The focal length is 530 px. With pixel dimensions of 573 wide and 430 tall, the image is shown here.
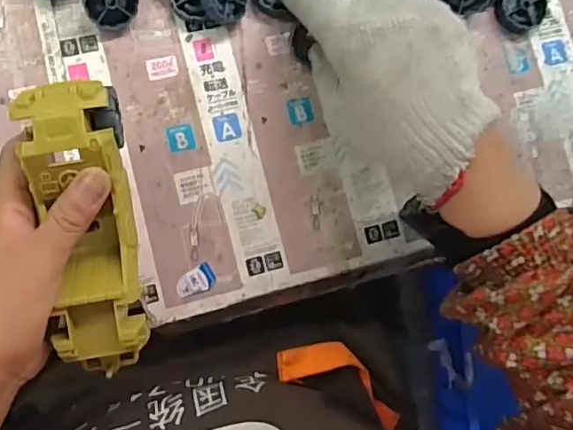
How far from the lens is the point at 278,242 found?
40.3 cm

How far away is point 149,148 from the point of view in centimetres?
37.9

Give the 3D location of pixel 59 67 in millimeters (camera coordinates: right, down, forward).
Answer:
(-167, -108, 361)

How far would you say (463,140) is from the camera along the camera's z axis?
0.313 m

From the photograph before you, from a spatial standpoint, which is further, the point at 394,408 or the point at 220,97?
the point at 394,408

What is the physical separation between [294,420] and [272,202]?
155 millimetres

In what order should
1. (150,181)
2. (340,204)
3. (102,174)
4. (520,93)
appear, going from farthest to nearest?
(520,93) → (340,204) → (150,181) → (102,174)

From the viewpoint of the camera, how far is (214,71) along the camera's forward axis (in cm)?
39.4

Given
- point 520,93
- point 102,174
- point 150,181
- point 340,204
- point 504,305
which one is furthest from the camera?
point 520,93

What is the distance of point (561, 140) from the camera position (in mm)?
468

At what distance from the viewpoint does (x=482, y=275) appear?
338 mm

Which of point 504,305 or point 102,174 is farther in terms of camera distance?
point 504,305

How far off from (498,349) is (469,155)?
0.369 ft

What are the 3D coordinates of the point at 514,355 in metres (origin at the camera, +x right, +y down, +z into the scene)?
(0.126, 0.079, 0.334)

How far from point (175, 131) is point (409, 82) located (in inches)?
6.58

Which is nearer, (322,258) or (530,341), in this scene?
(530,341)

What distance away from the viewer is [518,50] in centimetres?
46.4

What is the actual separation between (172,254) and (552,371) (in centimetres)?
24.3

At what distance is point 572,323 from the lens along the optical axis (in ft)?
1.056

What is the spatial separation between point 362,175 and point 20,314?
0.267m

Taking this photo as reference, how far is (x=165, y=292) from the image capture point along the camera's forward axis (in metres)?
0.379

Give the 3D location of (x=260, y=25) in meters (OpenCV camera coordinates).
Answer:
(-0.023, -0.150, 0.407)

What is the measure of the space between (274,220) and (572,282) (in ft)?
0.612
